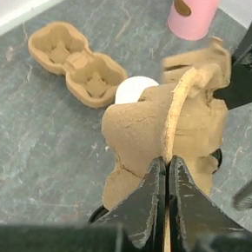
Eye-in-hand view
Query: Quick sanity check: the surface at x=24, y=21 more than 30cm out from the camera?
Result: yes
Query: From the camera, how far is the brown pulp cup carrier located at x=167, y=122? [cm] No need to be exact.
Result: It's about 14cm away.
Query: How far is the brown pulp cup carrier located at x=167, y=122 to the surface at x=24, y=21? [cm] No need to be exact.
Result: approx 74cm
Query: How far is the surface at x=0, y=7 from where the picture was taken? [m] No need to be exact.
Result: About 0.77m from the camera.
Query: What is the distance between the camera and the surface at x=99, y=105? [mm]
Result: It's roughly 662mm from the lens.
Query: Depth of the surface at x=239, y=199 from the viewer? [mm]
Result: Roughly 196mm.
